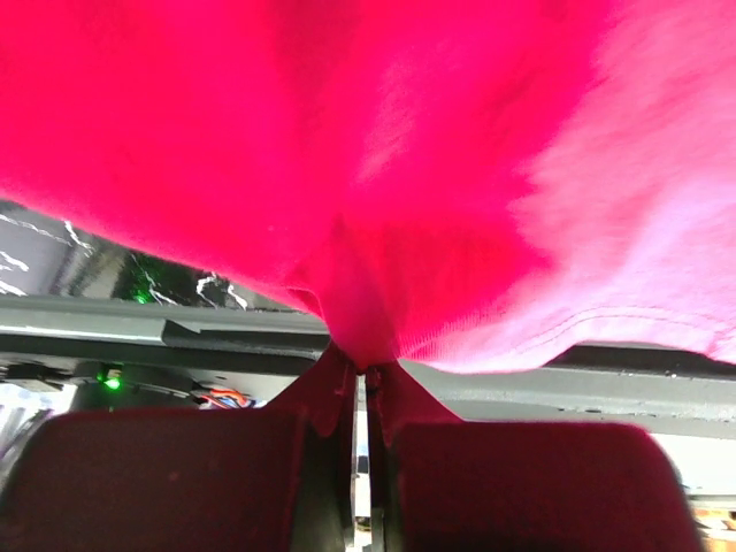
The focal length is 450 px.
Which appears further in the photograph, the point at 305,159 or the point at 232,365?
the point at 232,365

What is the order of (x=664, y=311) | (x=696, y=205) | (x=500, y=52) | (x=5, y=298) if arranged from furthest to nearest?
(x=5, y=298), (x=664, y=311), (x=696, y=205), (x=500, y=52)

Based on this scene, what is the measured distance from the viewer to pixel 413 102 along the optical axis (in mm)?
69

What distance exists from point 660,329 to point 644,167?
7.0 centimetres

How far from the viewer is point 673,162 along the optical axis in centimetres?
7.9

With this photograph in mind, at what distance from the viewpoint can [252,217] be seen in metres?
0.09

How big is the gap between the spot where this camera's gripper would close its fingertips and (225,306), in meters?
0.05

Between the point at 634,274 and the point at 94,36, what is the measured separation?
0.380 ft

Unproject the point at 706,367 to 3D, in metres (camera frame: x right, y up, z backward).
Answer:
(0.139, -0.036, -0.182)

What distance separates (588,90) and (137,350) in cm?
22.0

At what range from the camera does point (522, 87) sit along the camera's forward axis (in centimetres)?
6.7

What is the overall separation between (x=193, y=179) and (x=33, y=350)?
0.21 meters

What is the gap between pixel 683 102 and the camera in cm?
7.0

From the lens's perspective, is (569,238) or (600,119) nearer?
(600,119)

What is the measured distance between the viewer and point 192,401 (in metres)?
0.25

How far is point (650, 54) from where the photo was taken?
6.4cm

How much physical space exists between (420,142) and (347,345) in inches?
2.18

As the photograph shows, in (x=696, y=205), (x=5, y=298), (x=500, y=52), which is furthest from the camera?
(x=5, y=298)

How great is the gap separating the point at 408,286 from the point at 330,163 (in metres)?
0.04

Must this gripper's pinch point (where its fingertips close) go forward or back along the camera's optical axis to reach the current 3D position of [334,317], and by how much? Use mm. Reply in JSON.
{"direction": "back", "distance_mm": 40}

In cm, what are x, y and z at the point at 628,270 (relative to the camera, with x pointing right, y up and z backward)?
(6.2, 0.2, -10.7)

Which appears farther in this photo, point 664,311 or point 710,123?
point 664,311

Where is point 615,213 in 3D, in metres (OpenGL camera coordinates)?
(0.051, 0.014, -0.092)

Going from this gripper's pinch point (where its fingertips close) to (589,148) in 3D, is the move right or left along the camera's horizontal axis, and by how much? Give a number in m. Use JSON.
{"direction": "right", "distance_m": 0.042}

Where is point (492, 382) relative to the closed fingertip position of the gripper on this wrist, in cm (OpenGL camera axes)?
(6.1, -3.0, -6.7)

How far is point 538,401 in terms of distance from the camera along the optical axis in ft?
0.78

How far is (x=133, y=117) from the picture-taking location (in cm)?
6.9
